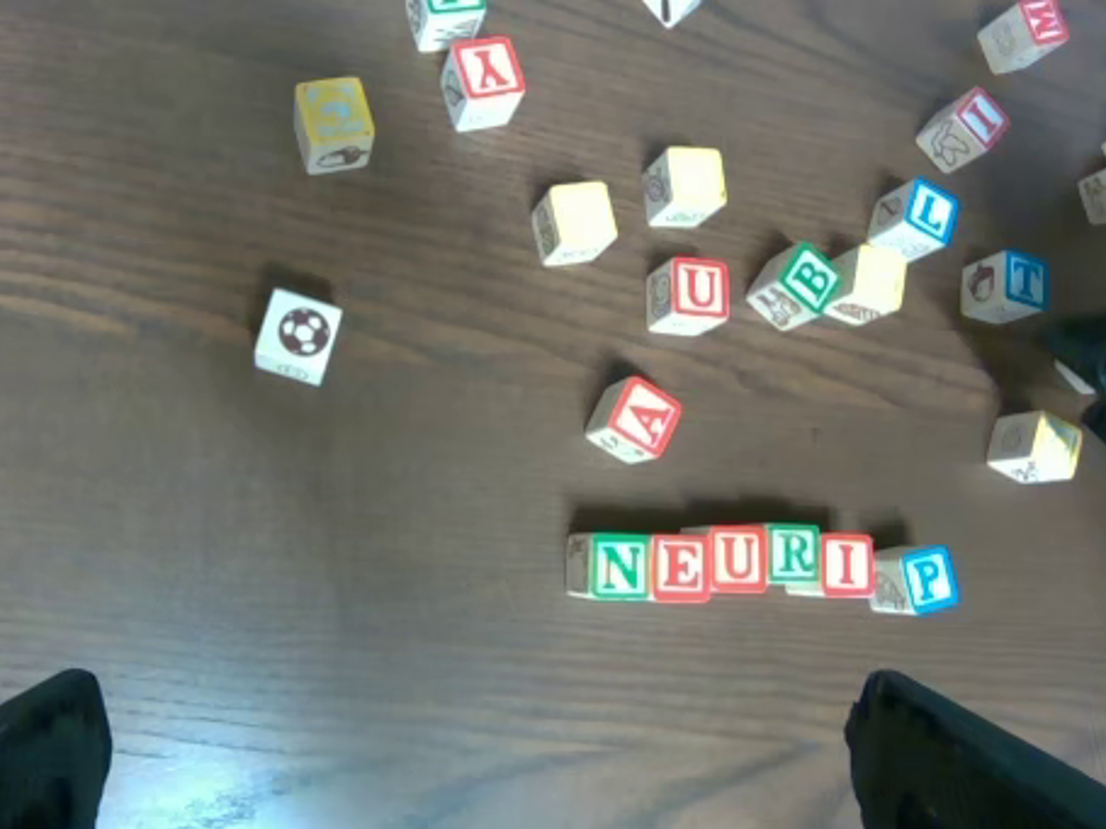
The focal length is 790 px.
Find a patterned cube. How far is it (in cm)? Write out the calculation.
Position in the image: (691, 280)
Edges: (647, 296), (728, 296)
Size in the image = 728 - 647 = 81 px
Actual size: about 3.9 cm
Distance from the camera = focal length * actual size / size in the image = 790 * 3.9 / 81 = 38.0 cm
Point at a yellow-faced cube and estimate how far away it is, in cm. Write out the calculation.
Position in the image: (334, 125)
Edges: (298, 130), (370, 119)
Size in the image = sqrt((370 - 298)^2 + (130 - 119)^2) = 73 px
Actual size: about 3.3 cm
Distance from the camera = focal length * actual size / size in the image = 790 * 3.3 / 73 = 35.7 cm
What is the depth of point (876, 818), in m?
0.09
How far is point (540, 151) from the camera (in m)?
0.41
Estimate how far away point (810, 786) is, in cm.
39.7
